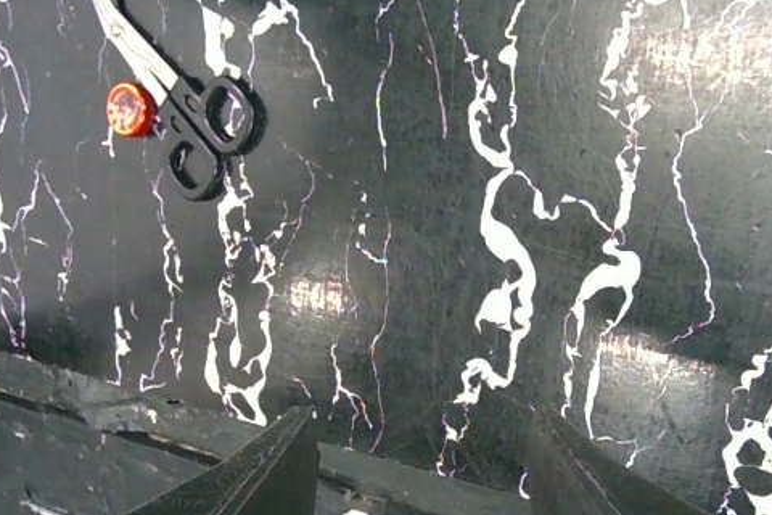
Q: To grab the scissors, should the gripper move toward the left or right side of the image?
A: left
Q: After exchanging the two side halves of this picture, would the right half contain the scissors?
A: yes
